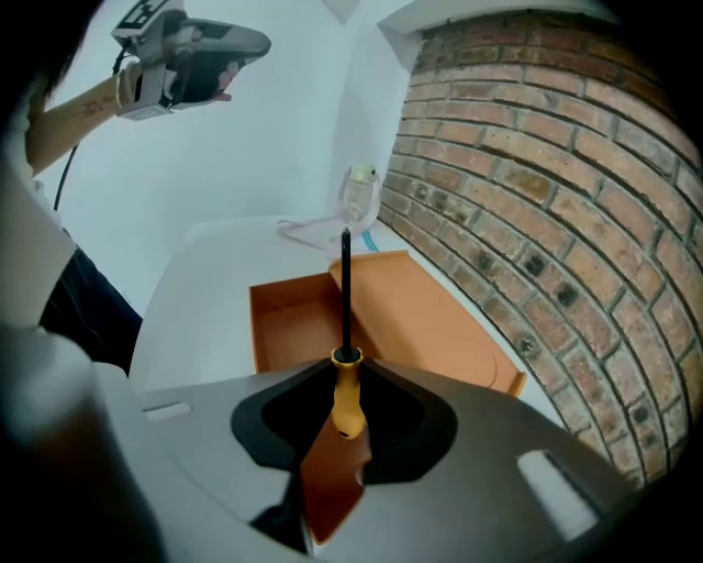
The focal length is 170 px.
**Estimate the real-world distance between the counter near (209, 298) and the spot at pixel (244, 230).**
9.1 inches.

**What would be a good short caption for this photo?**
A gripper holding a screwdriver near a box on a white table.

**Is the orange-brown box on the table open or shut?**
It is open, with its lid leaning off to the right side.

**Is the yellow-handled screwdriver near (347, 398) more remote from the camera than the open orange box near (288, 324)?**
No.

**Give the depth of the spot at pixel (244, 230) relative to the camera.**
14.9 inches.

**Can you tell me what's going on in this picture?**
A gripper holds a screwdriver in front of a white table with an orange-brown box on it, beside a brick wall, while a person's arm with a handheld device reaches in at the upper left.

